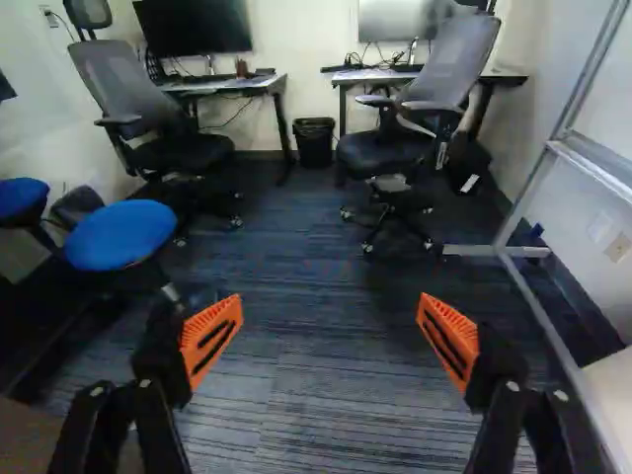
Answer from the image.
Tell me the distance from the camera to the black bin located at (314, 140). Give it in m. Format: JSON
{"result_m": 2.12}

For the point at (55, 189) and the point at (284, 125), which is farther from the camera? Format: JSON
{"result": "point at (284, 125)"}

Please tell me the depth of the point at (448, 176) as seen from the camera. Give it in m. Format: JSON
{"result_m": 2.02}

Let me know the depth of the point at (315, 184). Give it in m. Format: JSON
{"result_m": 2.07}

For this image, determine the depth of the point at (300, 394). Give it in m. Format: JSON
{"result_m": 0.89}

Which is closer: the point at (526, 272), the point at (419, 158)? Format: JSON
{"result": "point at (419, 158)"}

Report the point-to-point distance between the point at (448, 176) and the black bin located at (314, 140). Give it in m. Format: JSON
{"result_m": 1.22}

